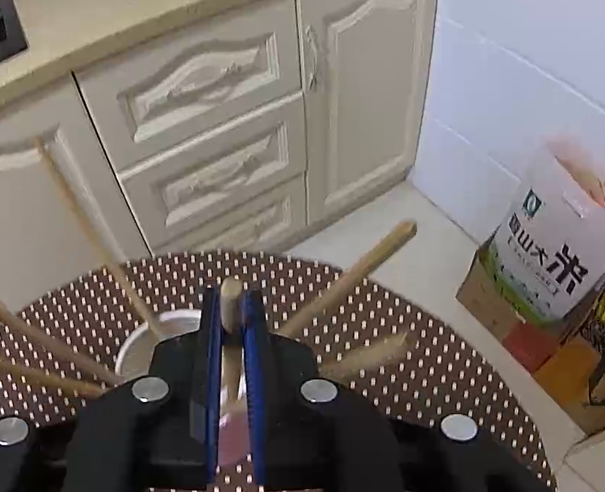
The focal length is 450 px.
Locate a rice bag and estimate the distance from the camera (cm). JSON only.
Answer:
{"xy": [560, 255], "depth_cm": 80.0}

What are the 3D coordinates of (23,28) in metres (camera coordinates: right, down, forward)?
(-0.472, -0.370, 0.599)

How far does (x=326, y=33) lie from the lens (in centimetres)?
80.6

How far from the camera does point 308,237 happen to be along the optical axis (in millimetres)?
1291

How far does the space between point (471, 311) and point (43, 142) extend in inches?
42.05

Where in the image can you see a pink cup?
(145, 341)

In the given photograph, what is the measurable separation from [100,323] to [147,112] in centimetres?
43.7

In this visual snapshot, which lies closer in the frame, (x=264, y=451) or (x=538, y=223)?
(x=264, y=451)

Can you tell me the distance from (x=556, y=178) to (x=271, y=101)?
22.55 inches

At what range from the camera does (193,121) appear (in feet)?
2.507

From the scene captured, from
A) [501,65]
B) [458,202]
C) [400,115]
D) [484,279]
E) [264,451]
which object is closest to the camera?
[264,451]

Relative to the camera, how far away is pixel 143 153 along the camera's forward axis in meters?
0.743

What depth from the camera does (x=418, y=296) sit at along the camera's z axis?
120.2 centimetres

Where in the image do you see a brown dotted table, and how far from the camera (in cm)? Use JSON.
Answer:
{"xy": [413, 357], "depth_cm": 35.8}

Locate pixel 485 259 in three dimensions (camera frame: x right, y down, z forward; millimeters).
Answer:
(442, 42, 1024)

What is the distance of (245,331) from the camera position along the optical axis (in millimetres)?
111

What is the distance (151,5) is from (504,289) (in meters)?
0.939

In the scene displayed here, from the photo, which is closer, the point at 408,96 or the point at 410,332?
the point at 410,332

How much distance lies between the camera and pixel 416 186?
141.4 centimetres

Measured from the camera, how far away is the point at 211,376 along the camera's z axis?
0.291 ft
